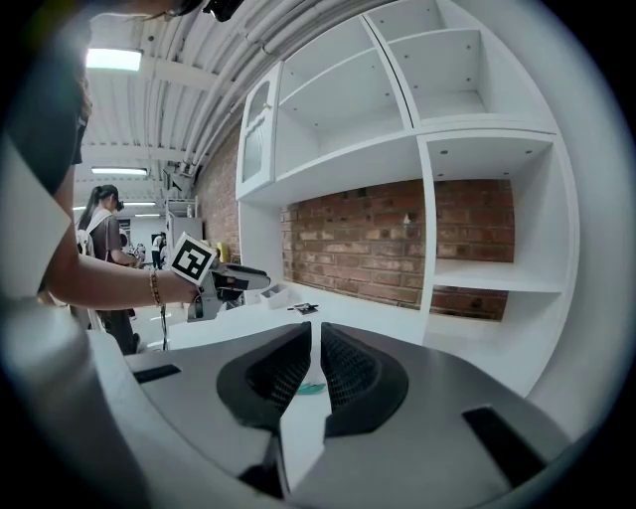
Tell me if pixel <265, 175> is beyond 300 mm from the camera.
Yes
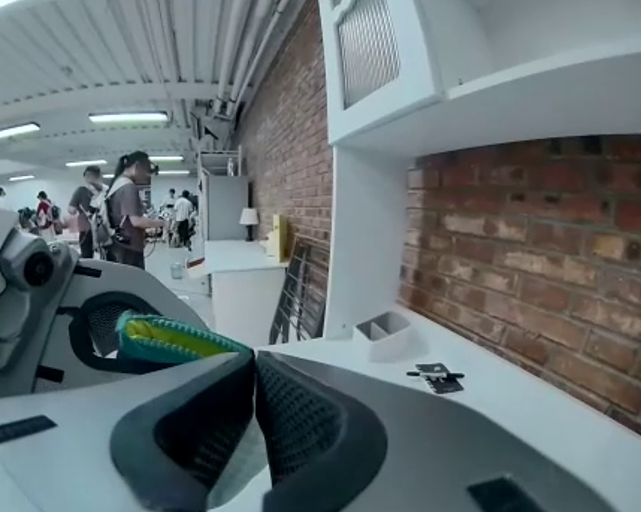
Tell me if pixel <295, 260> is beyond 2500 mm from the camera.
No
